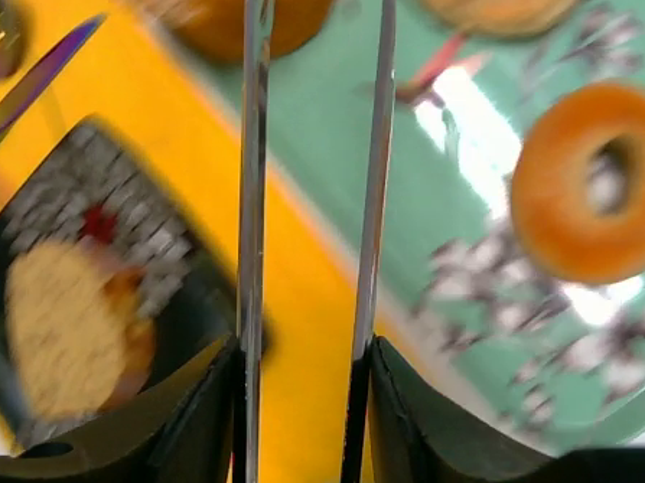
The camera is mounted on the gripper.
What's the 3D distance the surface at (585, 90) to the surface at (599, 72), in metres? 0.036
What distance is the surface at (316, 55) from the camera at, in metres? 0.343
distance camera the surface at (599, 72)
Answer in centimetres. 29.8
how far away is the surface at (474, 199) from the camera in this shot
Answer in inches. 12.3
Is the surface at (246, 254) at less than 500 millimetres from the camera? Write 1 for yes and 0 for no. 1
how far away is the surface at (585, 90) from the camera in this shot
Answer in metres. 0.272
